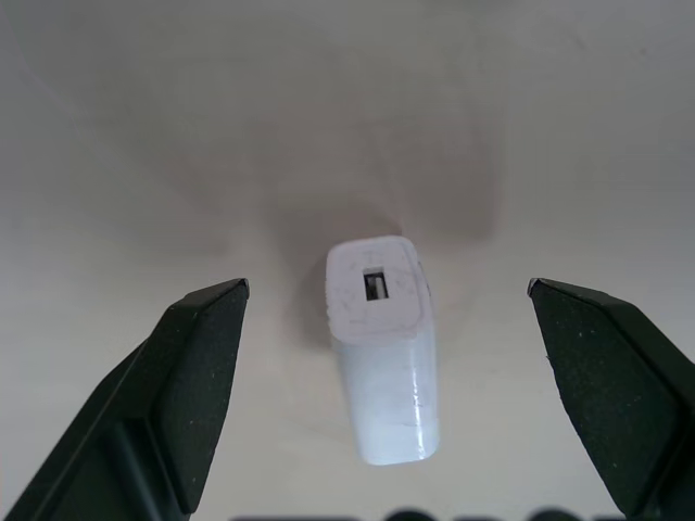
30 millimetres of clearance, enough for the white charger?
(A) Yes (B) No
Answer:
A
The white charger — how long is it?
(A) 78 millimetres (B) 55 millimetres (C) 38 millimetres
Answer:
B
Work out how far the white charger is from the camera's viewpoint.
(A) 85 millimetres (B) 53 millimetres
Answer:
A
